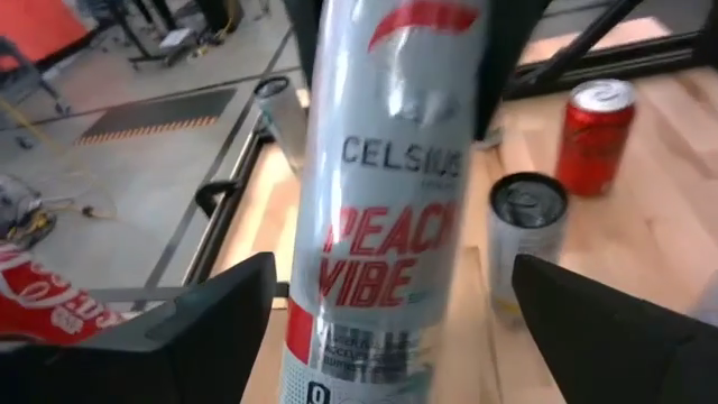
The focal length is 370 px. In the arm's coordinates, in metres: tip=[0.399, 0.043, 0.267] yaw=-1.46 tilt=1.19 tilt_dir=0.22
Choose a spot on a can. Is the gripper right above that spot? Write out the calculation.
Can: pixel (386, 225)
Going straight down, the gripper lands at: (395, 268)
Gap right in the image: about 0.001 m
Gap up in the image: about 0.002 m
Image right, in the arm's axes = (cos(yaw), sin(yaw)) = (cos(-1.46), sin(-1.46)) = (0.111, -0.994)
Image up, in the arm's axes = (-sin(yaw), cos(yaw)) = (0.994, 0.111)
Move = gap right * image right + gap up * image up = 0.001 * (0.111, -0.994) + 0.002 * (0.994, 0.111) = (0.002, -0.001) m
Target = tip + move = (0.399, 0.043) + (0.002, -0.001) = (0.401, 0.042) m
Distance to move = sqrt(0.002^2 + (-0.001)^2) = 0.002 m
Lined up (within 0.02 m)? 0.002 < 0.02, so yes
